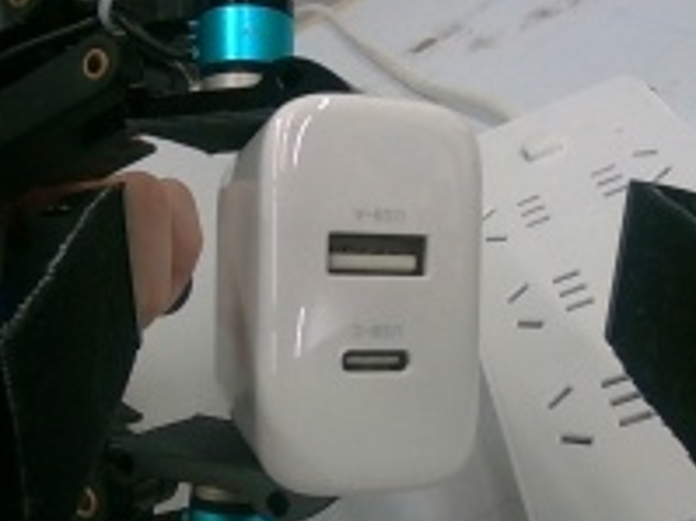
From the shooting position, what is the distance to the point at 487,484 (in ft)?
0.706

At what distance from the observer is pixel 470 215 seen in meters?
0.088

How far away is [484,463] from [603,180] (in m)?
0.098

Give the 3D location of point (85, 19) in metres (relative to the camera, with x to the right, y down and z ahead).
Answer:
(-0.046, -0.042, 0.132)

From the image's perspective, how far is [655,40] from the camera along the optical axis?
0.360 meters

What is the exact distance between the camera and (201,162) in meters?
0.466

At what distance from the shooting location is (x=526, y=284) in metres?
0.227

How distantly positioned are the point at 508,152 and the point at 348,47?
0.846 feet

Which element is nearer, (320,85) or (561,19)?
(320,85)

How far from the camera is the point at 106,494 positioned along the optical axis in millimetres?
126

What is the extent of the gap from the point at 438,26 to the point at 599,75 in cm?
14.9

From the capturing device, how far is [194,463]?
114 mm

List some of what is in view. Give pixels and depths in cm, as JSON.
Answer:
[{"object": "white USB charger", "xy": [354, 291], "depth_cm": 8.3}]

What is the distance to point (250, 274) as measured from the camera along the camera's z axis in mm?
85

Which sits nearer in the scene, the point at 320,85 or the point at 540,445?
the point at 320,85

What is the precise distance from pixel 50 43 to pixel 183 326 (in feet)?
0.720

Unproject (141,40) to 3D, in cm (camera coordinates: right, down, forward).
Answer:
(-3.5, -3.7, 12.6)

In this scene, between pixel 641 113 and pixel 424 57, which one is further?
pixel 424 57
